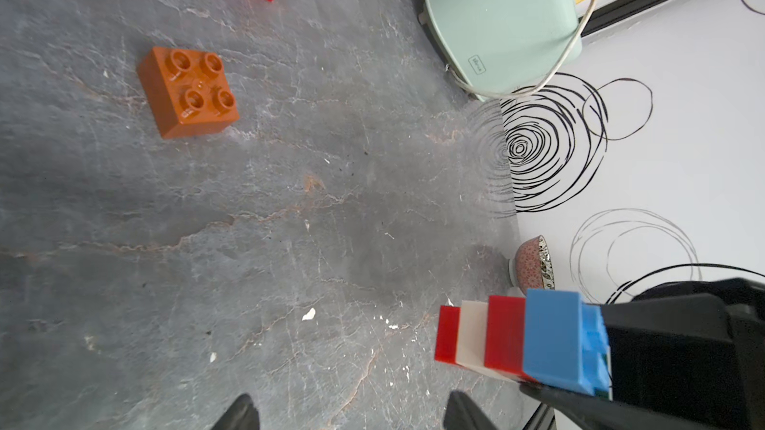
the blue brick located at (564, 324) width across:
3.5 cm
